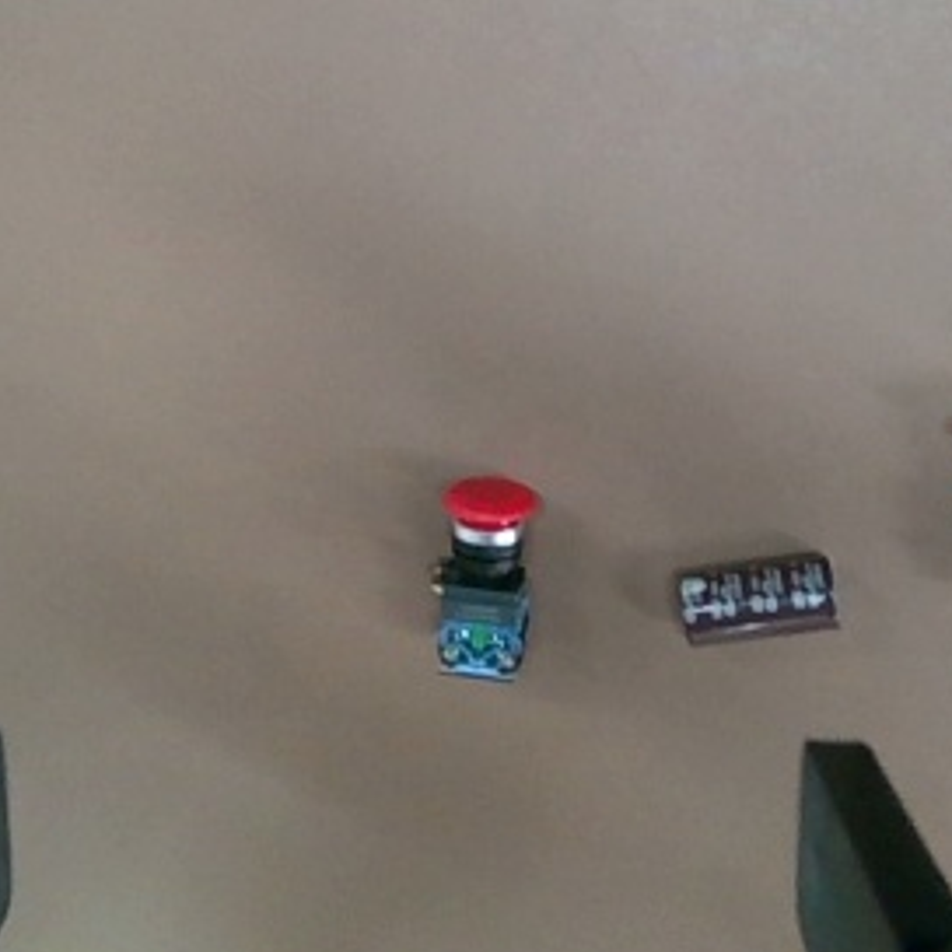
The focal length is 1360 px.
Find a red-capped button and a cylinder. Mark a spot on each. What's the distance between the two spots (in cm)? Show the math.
Red-capped button: at (484, 579), depth ~ 55.0 cm
Cylinder: at (757, 596), depth ~ 54.0 cm
Difference in the image plane ~ 10.9 cm
Depth difference = 55.0 - 54.0 = 1.0 cm
Straight-line distance = sqrt(difference in the image plane**2 + depth difference**2) = sqrt(10.9**2 + 1.0**2) = 10.9 cm
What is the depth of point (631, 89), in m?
0.543
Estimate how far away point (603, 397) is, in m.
0.563
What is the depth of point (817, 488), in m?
0.556
